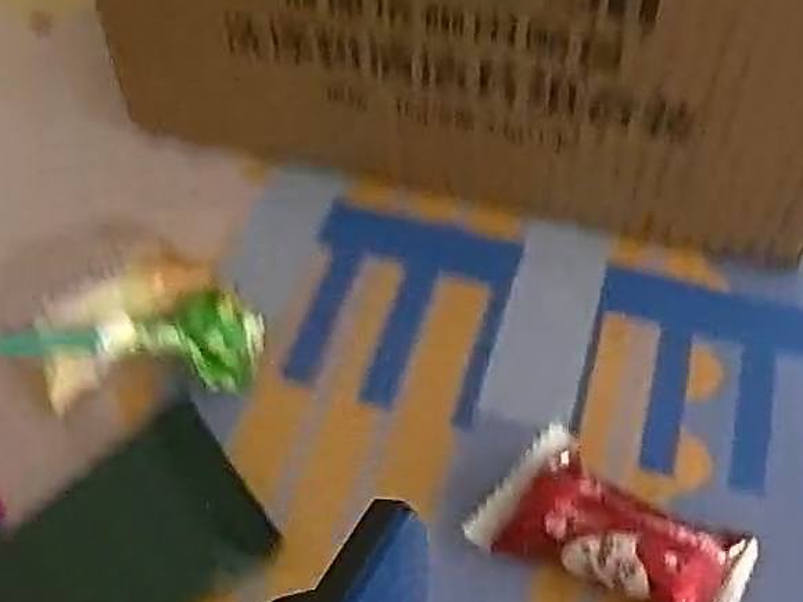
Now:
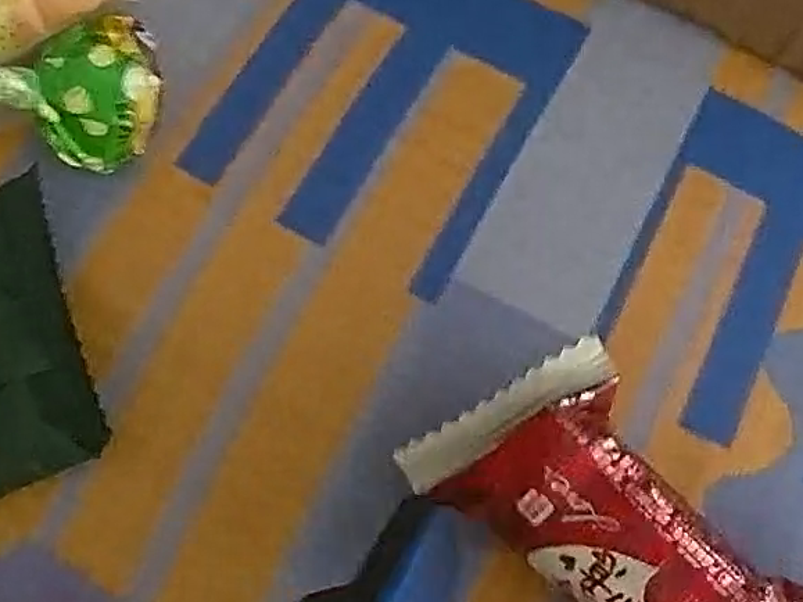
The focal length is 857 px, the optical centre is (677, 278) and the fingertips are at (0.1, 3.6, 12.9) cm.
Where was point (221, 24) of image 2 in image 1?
[284, 283]
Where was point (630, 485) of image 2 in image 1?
[607, 498]
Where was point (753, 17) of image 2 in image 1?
[623, 210]
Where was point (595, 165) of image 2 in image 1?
[548, 326]
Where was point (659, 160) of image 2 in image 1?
[587, 314]
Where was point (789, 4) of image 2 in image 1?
[642, 197]
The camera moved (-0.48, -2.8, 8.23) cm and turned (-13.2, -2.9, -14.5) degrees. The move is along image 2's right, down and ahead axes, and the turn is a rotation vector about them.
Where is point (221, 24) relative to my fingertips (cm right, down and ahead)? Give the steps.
Match in image 1: (284, 283)
Lens distortion: too large to triangulate
Depth ≈ 14.0 cm
Right of the camera ≈ -8.6 cm
Down from the camera ≈ -4.8 cm
Offset = (right, down, depth) − fingertips = (-8.6, -4.8, 14.0) − (0.1, 3.6, 12.9) = (-8.7, -8.4, 1.1) cm
If I closed now, would that point be between the fingertips? no
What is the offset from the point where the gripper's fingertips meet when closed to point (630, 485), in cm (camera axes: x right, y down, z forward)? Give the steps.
Match in image 1: (607, 498)
Lens distortion: small
Without the rotation = (607, 498) rotated by (13.2, 2.9, 14.5) degrees = (625, 279)
Parallax in y = 279 − 485 = -206 px
Pixels from centre = 279 − 278 = 1 px
Depth = (focal length × move down − pixels from centre × move ahead) ÷ parallax = (857 × (-2.8) − 1 × 8.23) ÷ (-206) = (-2399.6 − 8.23) ÷ (-206) = -2407.83 ÷ (-206) = 11.7 cm
Right of the camera = (x − centre x) × depth ÷ focal length = (630 − 677) × 11.7 ÷ 857 = -0.6 cm
Down from the camera = (y − centre y) × depth ÷ focal length = (485 − 278) × 11.7 ÷ 857 = 2.8 cm
Offset = (right, down, depth) − fingertips = (-0.6, 2.8, 11.7) − (0.1, 3.6, 12.9) = (-0.7, -0.8, -1.2) cm
If I closed now, would that point be between the fingertips? maybe
